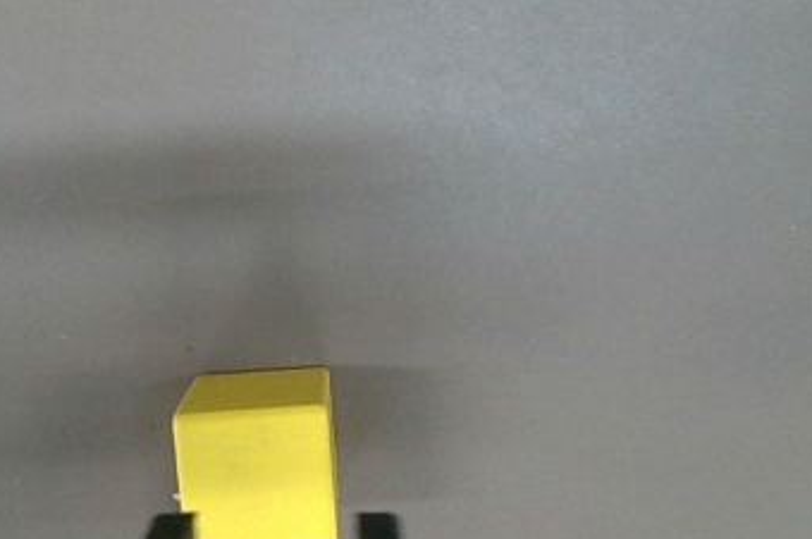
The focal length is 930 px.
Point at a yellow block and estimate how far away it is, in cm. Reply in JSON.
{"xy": [251, 428], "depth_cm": 29.1}
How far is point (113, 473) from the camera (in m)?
0.344
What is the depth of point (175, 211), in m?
0.333
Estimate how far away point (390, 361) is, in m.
0.337
